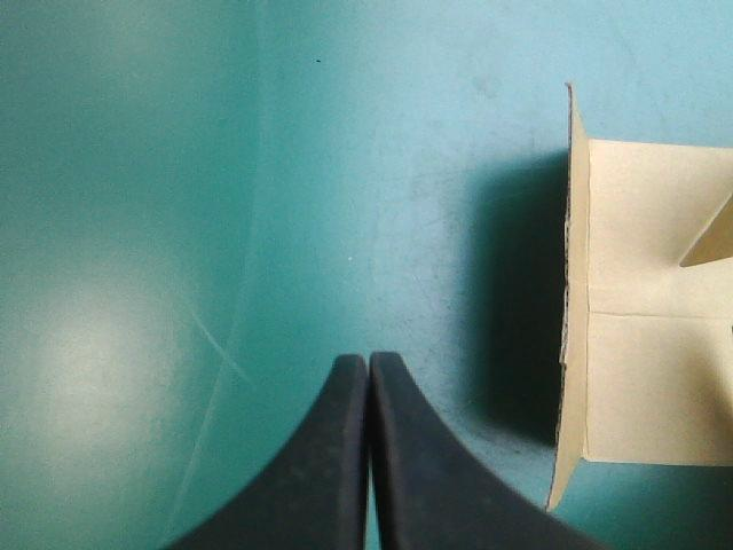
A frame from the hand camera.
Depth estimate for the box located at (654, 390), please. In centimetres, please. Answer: 32.0 cm
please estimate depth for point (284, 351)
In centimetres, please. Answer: 31.0 cm
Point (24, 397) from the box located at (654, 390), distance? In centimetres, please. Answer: 34.1 cm
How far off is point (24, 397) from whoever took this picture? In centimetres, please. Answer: 30.0 cm
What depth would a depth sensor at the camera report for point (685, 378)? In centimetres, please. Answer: 32.1 cm
